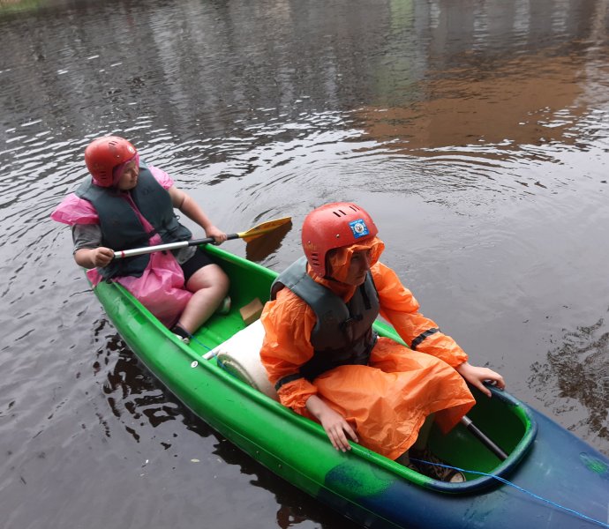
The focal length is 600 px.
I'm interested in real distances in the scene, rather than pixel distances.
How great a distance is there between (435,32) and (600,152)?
30.9 feet

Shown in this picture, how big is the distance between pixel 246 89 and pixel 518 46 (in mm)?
6104

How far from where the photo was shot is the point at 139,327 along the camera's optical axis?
4.48 metres

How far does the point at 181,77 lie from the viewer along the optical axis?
13672 mm

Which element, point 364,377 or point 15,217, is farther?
point 15,217

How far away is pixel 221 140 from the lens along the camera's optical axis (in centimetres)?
951

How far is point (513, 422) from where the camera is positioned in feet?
10.4

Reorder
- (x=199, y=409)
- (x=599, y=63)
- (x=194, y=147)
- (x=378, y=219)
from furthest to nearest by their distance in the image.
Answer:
(x=599, y=63) > (x=194, y=147) > (x=378, y=219) > (x=199, y=409)

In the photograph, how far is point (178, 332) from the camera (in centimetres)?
466

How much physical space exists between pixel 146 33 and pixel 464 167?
603 inches

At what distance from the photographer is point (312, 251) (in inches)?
111

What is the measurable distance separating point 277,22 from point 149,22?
16.8 feet

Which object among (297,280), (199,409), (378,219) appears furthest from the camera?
(378,219)

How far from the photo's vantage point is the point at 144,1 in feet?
88.6

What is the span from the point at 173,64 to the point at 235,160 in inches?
299

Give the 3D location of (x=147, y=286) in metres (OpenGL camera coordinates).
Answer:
(-1.22, -0.17, -4.64)

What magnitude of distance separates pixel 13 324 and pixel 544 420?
15.1 ft

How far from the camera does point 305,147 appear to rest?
8.78 meters

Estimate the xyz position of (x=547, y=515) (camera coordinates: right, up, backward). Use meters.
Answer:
(1.07, -1.10, -2.63)

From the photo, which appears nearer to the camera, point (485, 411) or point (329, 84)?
point (485, 411)

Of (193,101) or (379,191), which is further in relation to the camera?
(193,101)

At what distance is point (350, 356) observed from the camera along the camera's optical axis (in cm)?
327

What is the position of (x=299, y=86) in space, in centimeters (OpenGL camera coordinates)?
(-10, 355, -1193)
